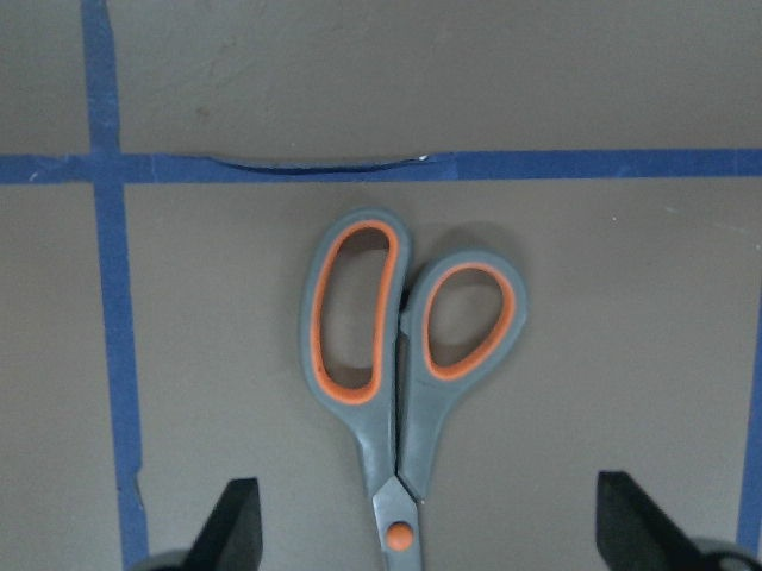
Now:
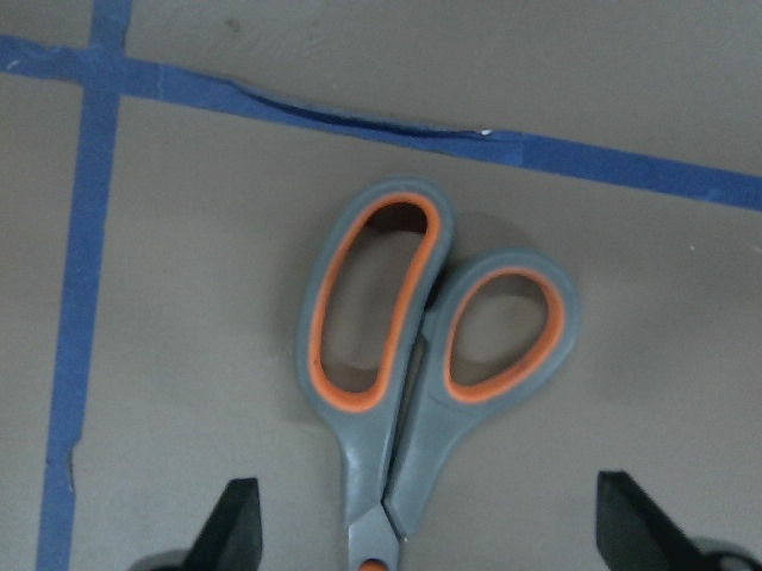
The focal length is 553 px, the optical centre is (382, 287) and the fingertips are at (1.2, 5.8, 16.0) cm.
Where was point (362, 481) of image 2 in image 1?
[376, 459]
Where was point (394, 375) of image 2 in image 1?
[385, 368]
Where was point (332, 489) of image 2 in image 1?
[353, 470]
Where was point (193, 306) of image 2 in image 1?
[212, 342]
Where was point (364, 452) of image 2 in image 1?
[373, 435]
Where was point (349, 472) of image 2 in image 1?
[364, 454]
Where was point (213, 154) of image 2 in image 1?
[206, 217]
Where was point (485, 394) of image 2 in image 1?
[463, 370]
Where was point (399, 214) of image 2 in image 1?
[366, 238]
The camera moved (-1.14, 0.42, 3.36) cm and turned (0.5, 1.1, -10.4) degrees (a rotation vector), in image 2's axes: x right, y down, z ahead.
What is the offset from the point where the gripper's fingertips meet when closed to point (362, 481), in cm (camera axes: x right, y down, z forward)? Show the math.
In image 1: (376, 459)
Lens distortion: small
Without the rotation = (376, 459) rotated by (-0.5, -1.1, 10.4) degrees = (334, 460)
Disparity in x = 334 − 362 = -28 px
Pixels from centre = 334 − 382 = -48 px
Depth = (focal length × move right − pixels from centre × move ahead) ÷ disparity = (553 × (-1.14) − (-48) × 3.36) ÷ (-28) = (-630.42 − (-161.28)) ÷ (-28) = -469.14 ÷ (-28) = 16.8 cm
Right of the camera = (x − centre x) × depth ÷ focal length = (362 − 382) × 16.8 ÷ 553 = -0.6 cm
Down from the camera = (y − centre y) × depth ÷ focal length = (481 − 287) × 16.8 ÷ 553 = 5.9 cm
From the fingertips = (right, down, depth) − fingertips = (-0.6, 5.9, 16.8) − (1.2, 5.8, 16.0) = (-1.8, 0.1, 0.8) cm
Between the fingers? maybe
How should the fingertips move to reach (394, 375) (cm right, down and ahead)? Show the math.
In image 1: (385, 368)
Lens distortion: small
Without the rotation = (385, 368) rotated by (-0.5, -1.1, 10.4) degrees = (359, 371)
Disparity in x = 359 − 394 = -35 px
Pixels from centre = 359 − 382 = -23 px
Depth = (focal length × move right − pixels from centre × move ahead) ÷ disparity = (553 × (-1.14) − (-23) × 3.36) ÷ (-35) = (-630.42 − (-77.28)) ÷ (-35) = -553.14 ÷ (-35) = 15.8 cm
Right of the camera = (x − centre x) × depth ÷ focal length = (394 − 382) × 15.8 ÷ 553 = 0.3 cm
Down from the camera = (y − centre y) × depth ÷ focal length = (375 − 287) × 15.8 ÷ 553 = 2.5 cm
From the fingertips = (right, down, depth) − fingertips = (0.3, 2.5, 15.8) − (1.2, 5.8, 16.0) = (-0.9, -3.3, -0.2) cm
Between the fingers? no
